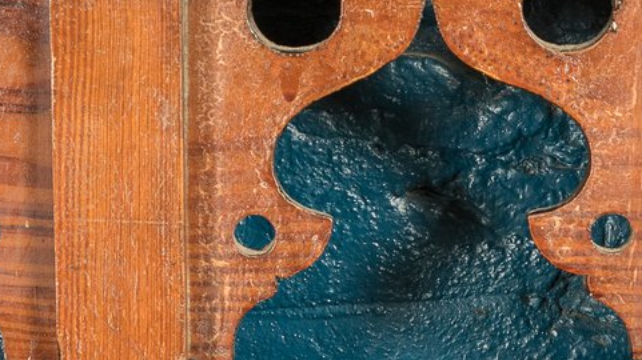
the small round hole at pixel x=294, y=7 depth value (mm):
780
